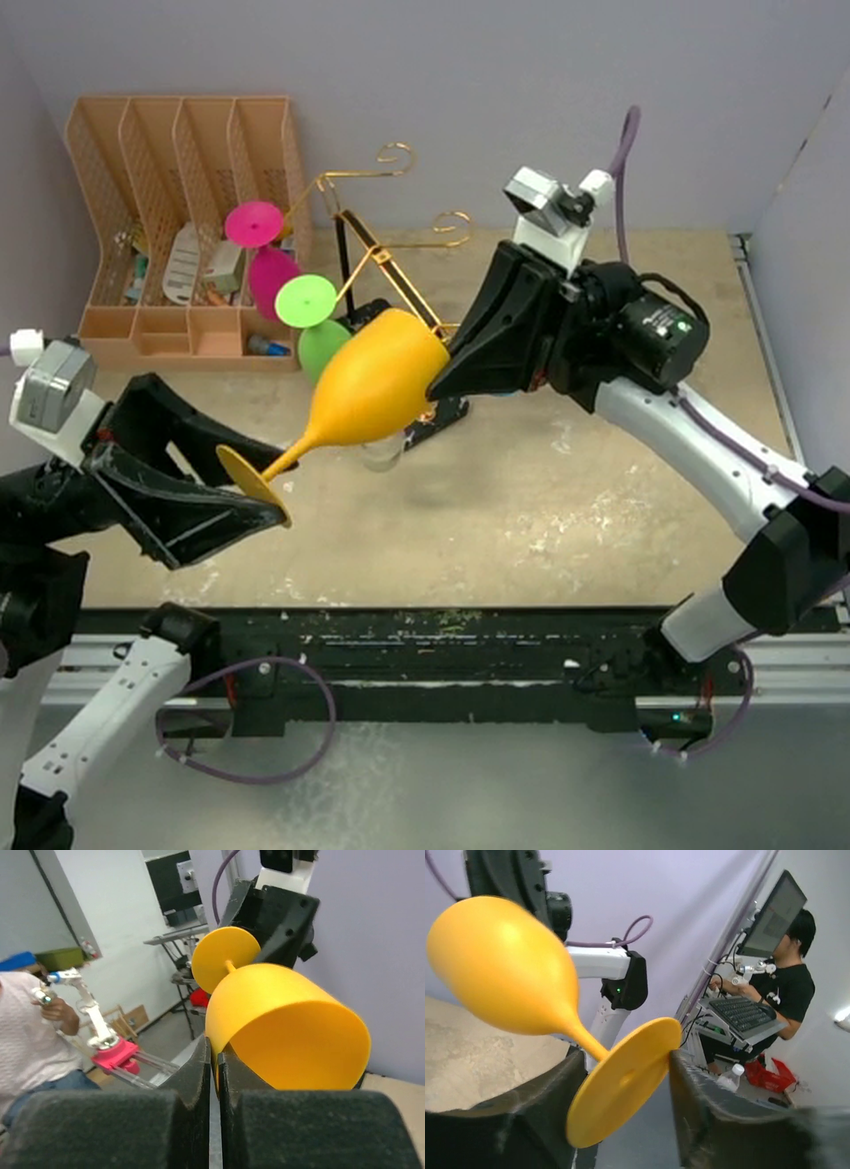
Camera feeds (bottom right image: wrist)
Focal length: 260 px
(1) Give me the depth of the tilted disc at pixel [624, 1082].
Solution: 4.9 in.
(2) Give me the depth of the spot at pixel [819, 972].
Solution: 102.1 in.
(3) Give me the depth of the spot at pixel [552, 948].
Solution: 6.2 in.
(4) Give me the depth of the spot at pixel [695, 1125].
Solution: 2.5 in.
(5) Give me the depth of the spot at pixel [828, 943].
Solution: 96.1 in.
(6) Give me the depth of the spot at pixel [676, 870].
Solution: 28.0 in.
